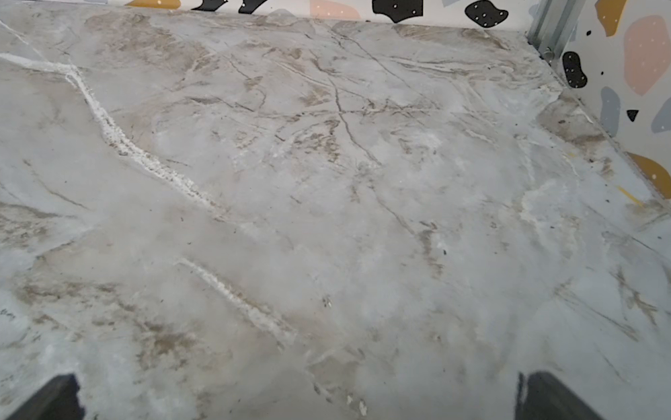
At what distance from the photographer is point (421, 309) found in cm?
23.3

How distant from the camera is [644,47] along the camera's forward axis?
1.303ft

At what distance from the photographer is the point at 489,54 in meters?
0.422

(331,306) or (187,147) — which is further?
(187,147)

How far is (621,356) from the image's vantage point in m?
0.233

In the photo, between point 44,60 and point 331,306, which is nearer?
point 331,306

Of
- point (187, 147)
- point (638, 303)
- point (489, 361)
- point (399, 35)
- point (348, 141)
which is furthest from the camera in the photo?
point (399, 35)

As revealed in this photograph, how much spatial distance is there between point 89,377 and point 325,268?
0.372 feet

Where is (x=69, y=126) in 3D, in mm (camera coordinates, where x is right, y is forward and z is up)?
(-176, 283, 52)

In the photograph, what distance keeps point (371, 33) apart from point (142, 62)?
8.34 inches

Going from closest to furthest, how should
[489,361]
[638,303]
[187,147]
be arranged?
[489,361] → [638,303] → [187,147]

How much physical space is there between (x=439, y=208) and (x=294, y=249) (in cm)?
9.3

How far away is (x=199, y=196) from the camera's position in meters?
0.259

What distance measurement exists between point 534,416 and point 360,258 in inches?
5.97

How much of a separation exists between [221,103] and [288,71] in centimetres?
7.0

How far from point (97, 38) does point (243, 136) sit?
0.178 meters

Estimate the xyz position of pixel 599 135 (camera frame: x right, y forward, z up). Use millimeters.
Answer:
(198, 355, 55)

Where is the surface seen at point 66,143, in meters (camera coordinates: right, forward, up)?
(-0.171, 0.273, 0.040)

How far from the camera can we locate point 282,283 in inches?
9.09

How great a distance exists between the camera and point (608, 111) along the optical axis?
44.1 cm

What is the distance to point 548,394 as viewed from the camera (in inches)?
3.69

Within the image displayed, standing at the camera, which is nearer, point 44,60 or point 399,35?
point 44,60

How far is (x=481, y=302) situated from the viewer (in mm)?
241
